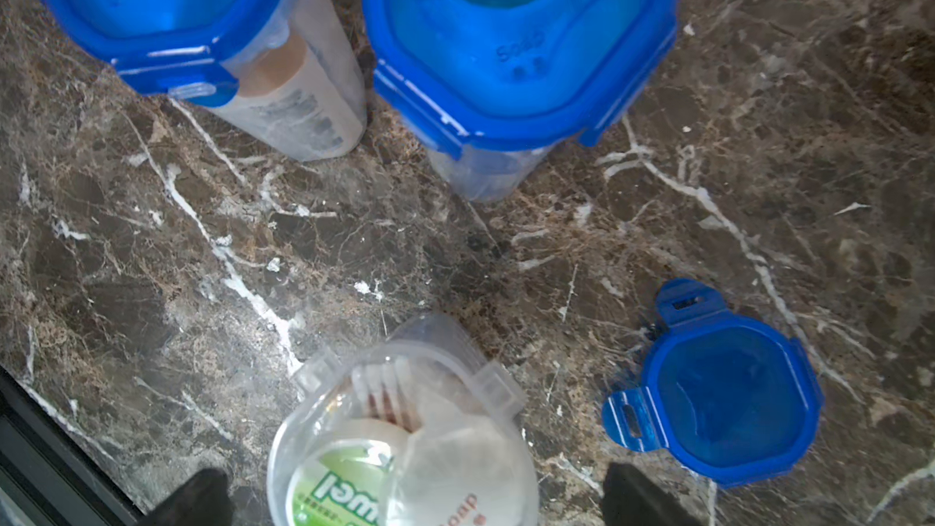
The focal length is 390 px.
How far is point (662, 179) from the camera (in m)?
0.241
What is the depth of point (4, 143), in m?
0.291
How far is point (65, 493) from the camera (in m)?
0.282
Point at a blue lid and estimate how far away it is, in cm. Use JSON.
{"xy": [523, 14], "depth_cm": 10.6}
